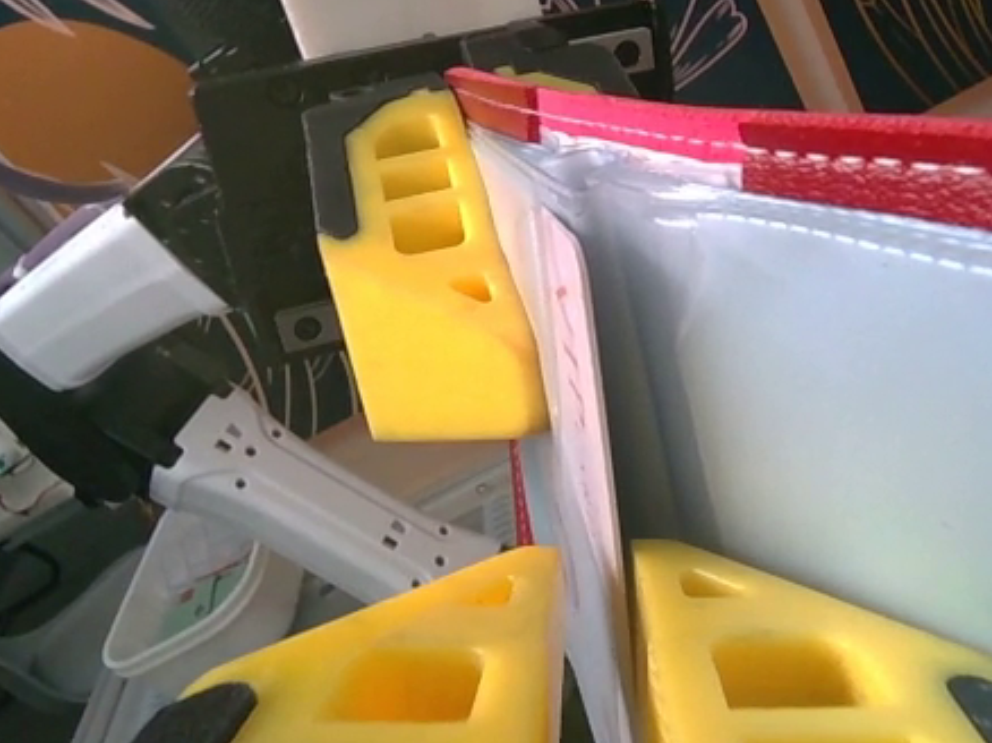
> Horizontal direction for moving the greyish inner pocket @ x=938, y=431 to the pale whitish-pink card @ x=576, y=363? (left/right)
left
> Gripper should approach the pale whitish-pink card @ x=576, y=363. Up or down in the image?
up
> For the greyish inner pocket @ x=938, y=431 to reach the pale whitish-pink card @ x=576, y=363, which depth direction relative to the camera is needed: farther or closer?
farther
